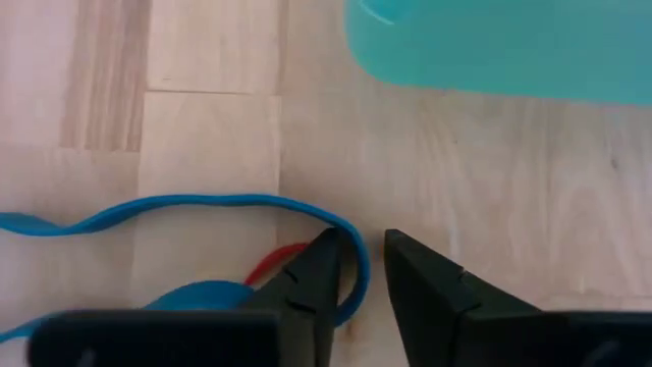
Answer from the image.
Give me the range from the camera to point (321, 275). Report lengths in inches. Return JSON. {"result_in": 2.8}
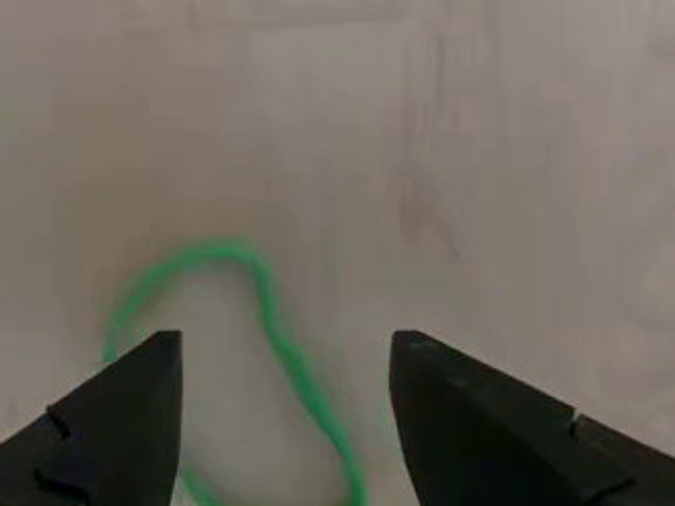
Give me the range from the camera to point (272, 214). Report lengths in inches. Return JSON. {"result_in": 4.7}
